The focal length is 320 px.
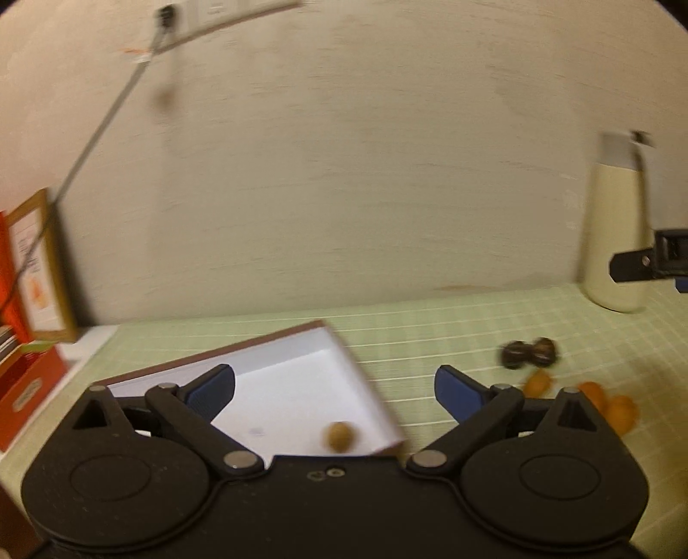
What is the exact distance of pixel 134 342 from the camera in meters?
0.482

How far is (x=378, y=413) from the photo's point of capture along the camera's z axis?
0.255 m

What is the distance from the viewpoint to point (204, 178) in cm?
45.4

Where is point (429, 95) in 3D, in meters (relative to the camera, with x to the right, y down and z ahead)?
(0.128, -0.276, 0.379)

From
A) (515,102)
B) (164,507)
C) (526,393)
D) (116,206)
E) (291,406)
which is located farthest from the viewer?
(116,206)

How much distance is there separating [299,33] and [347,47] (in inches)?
2.99

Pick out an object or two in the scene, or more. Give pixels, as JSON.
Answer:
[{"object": "cable", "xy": [99, 133]}, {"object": "red box", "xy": [30, 387]}]

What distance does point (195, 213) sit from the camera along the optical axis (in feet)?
1.571

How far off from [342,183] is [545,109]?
35.3cm

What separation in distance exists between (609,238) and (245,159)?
1.821ft

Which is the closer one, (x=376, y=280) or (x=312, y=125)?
(x=312, y=125)

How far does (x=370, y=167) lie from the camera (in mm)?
433

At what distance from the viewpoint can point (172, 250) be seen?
509mm

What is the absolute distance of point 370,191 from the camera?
1.470 ft

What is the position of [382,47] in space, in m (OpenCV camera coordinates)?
(0.062, -0.345, 0.353)

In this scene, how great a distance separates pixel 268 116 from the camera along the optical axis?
1.343 feet

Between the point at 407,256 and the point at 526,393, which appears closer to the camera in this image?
the point at 526,393

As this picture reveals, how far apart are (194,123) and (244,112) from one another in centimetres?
8.6
